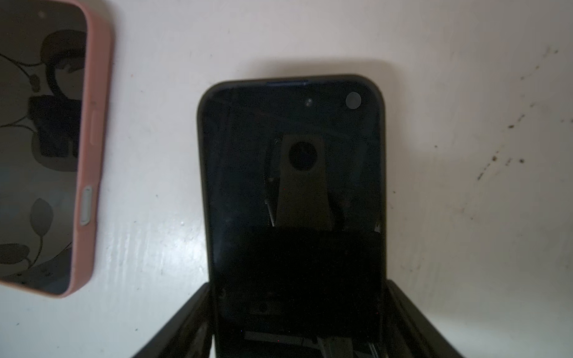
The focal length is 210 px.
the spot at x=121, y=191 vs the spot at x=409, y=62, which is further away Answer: The spot at x=121, y=191.
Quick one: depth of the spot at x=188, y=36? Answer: 110 millimetres.
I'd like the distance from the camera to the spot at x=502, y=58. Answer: 94 millimetres.
